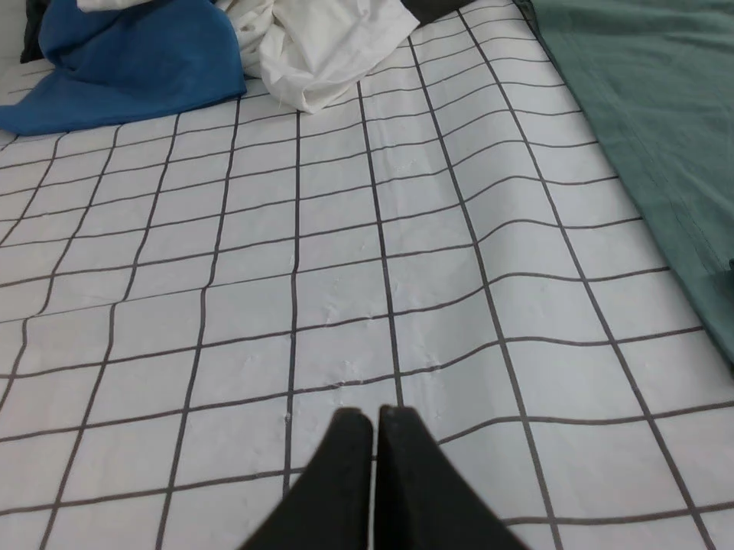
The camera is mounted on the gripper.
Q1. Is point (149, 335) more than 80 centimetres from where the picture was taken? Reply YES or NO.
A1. NO

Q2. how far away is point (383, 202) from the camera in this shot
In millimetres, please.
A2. About 402 millimetres.

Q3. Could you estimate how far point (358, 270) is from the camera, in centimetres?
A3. Point (358, 270) sits about 36.0 centimetres away.

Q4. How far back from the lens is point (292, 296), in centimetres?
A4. 35.3 centimetres, roughly.

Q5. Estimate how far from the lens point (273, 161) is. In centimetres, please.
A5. That's 46.6 centimetres.

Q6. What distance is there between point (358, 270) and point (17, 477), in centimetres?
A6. roughly 18.2 centimetres

